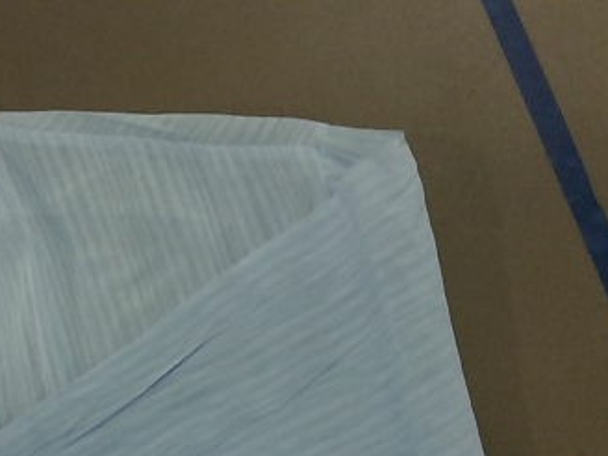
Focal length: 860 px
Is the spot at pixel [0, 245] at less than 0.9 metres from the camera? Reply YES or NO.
YES
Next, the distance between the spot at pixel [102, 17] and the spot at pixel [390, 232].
0.16 metres
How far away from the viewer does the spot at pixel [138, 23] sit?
0.36 metres
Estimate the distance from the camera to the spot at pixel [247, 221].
0.33 metres
